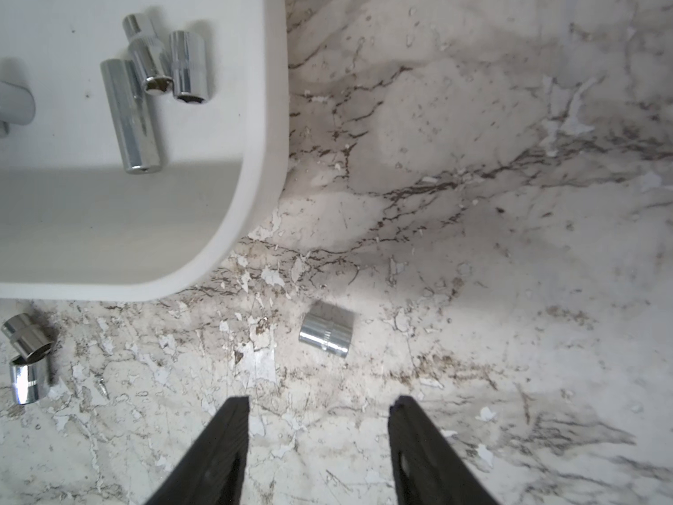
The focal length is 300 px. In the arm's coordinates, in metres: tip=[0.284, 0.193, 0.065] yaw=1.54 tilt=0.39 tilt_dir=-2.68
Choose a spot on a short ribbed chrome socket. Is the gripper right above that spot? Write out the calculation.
Short ribbed chrome socket: at (326, 335)
Where the gripper would land: (331, 350)
Gap right in the image ≈ -0.002 m
Gap up in the image ≈ 0.006 m
Image right, in the arm's axes = (cos(yaw), sin(yaw)) = (cos(1.54), sin(1.54)) = (0.031, 1.000)
Image up, in the arm's axes = (-sin(yaw), cos(yaw)) = (-1.000, 0.031)
Move = gap right · image right + gap up · image up = -0.002 · (0.031, 1.000) + 0.006 · (-1.000, 0.031) = (-0.006, -0.002) m
New position = tip + move = (0.284, 0.193) + (-0.006, -0.002) = (0.278, 0.191) m
Distance to move = √((-0.006)² + (-0.002)²) = 0.006 m
Lined up (within 0.02 m)? 0.006 < 0.02, so yes
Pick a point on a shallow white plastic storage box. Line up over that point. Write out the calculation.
Shallow white plastic storage box: at (268, 119)
Where the gripper would land: (331, 350)
Gap right in the image ≈ -0.011 m
Gap up in the image ≈ 0.083 m
Image right, in the arm's axes = (cos(yaw), sin(yaw)) = (cos(1.54), sin(1.54)) = (0.031, 1.000)
Image up, in the arm's axes = (-sin(yaw), cos(yaw)) = (-1.000, 0.031)
Move = gap right · image right + gap up · image up = -0.011 · (0.031, 1.000) + 0.083 · (-1.000, 0.031) = (-0.083, -0.008) m
New position = tip + move = (0.284, 0.193) + (-0.083, -0.008) = (0.201, 0.185) m
Distance to move = √((-0.083)² + (-0.008)²) = 0.083 m
Already lined up (within 0.02 m)? 0.083 ≥ 0.02, so no
